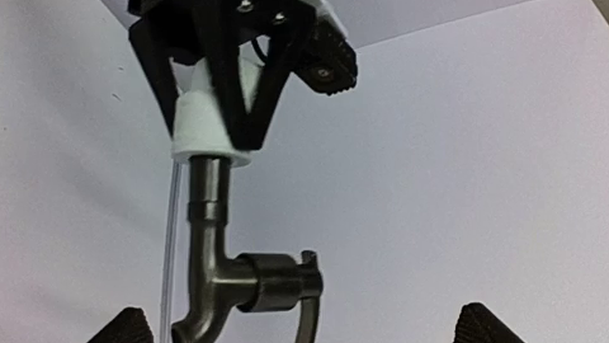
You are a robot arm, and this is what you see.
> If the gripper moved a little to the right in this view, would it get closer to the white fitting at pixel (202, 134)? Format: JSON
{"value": "no"}
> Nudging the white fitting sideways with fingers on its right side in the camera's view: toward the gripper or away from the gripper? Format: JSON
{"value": "away from the gripper"}
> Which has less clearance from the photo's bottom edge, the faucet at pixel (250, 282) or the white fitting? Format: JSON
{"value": "the faucet"}
